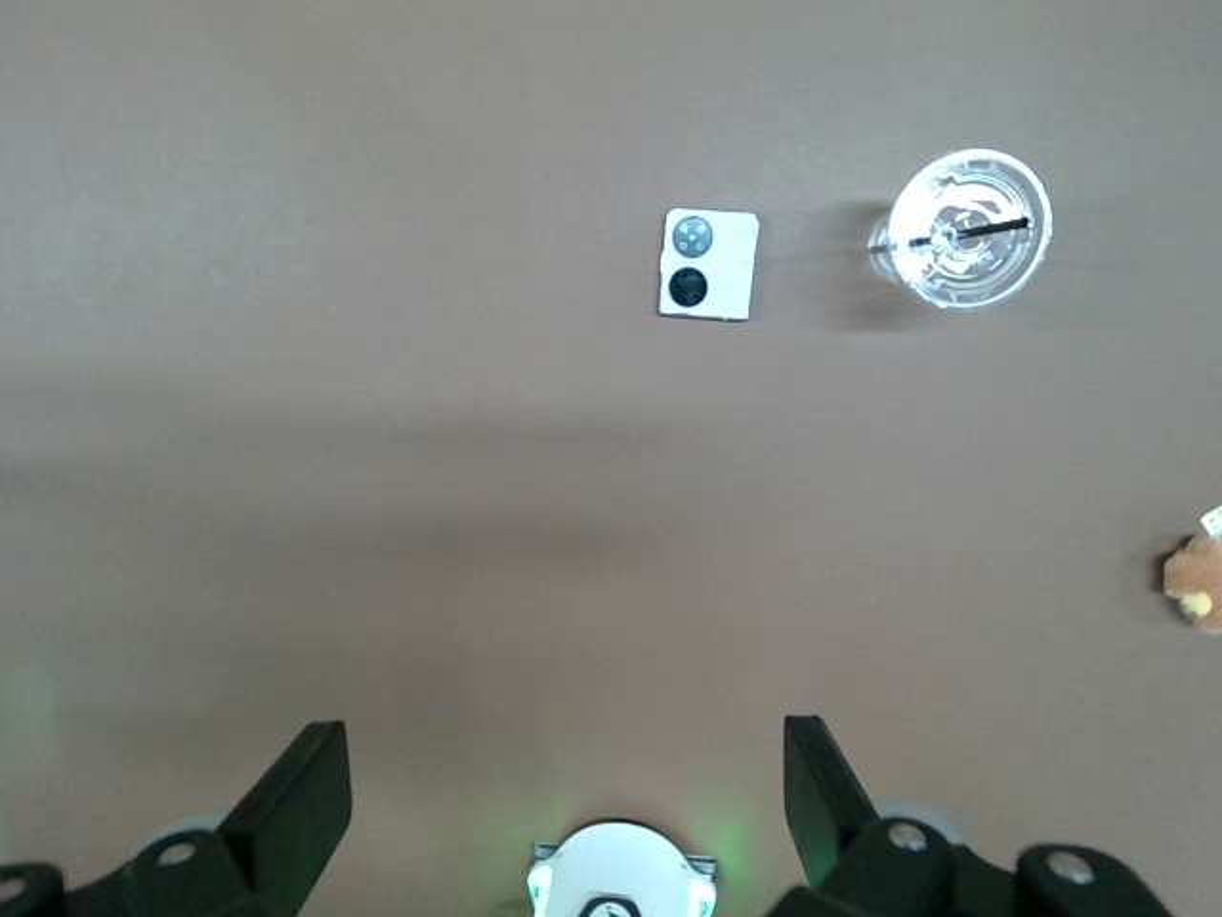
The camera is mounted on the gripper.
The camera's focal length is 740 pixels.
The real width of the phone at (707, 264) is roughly 7.7 cm.
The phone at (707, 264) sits 61.3 cm from the camera.
